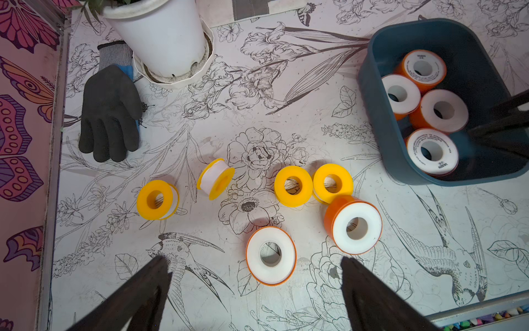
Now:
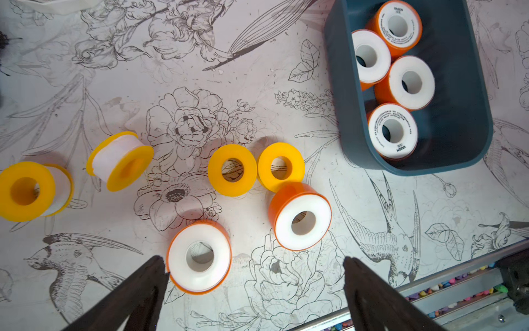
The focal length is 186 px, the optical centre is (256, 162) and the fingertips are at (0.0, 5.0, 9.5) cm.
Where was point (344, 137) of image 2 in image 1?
[386, 158]
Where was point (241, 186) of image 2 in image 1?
[300, 198]
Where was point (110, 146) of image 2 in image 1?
[212, 167]
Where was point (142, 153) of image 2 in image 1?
[229, 173]
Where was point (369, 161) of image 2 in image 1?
[412, 177]
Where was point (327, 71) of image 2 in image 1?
[364, 107]
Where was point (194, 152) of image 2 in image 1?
[261, 173]
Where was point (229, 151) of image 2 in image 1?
[289, 171]
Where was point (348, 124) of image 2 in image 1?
[388, 147]
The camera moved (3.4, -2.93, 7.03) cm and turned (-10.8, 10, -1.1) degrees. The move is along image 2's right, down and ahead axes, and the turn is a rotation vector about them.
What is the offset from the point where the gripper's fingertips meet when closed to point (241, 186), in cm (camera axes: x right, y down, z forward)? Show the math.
Match in image 1: (300, 198)
Lens distortion: small
With the camera's turn undone = (300, 198) rotated by (10.8, -10, 1.1) degrees = (266, 162)
Parallax in x = 266 - 241 = 25 px
Pixels from centre = 266 - 256 = 10 px
Depth = (focal length · move right - pixels from centre · move ahead) / parallax = (186 · 3.4 - 10 · 7.03) / 25 = (632.4 - 70.3) / 25 = 562.1 / 25 = 22.5 cm
Right of the camera = (x - centre x) · depth / focal length = (241 - 256) · 22.5 / 186 = -1.8 cm
Down from the camera = (y - centre y) · depth / focal length = (186 - 162) · 22.5 / 186 = 2.9 cm
Offset = (right, down, depth) - fingertips = (-1.8, 2.9, 22.5) - (0.0, 5.0, 9.5) = (-1.8, -2.1, 13.0) cm
Would closing now pinch that exact spot? no
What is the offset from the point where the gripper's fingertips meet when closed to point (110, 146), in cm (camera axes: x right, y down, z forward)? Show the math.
Match in image 1: (212, 167)
Lens distortion: small
With the camera's turn undone = (212, 167) rotated by (10.8, -10, 1.1) degrees = (175, 130)
Parallax in x = 175 - 110 = 65 px
Pixels from centre = 175 - 256 = -81 px
Depth = (focal length · move right - pixels from centre · move ahead) / parallax = (186 · 3.4 - (-81) · 7.03) / 65 = (632.4 - (-569.43)) / 65 = 1201.83 / 65 = 18.5 cm
Right of the camera = (x - centre x) · depth / focal length = (110 - 256) · 18.5 / 186 = -14.5 cm
Down from the camera = (y - centre y) · depth / focal length = (146 - 162) · 18.5 / 186 = -1.6 cm
Offset = (right, down, depth) - fingertips = (-14.5, -1.6, 18.5) - (0.0, 5.0, 9.5) = (-14.5, -6.6, 9.0) cm
Would closing now pinch that exact spot? no
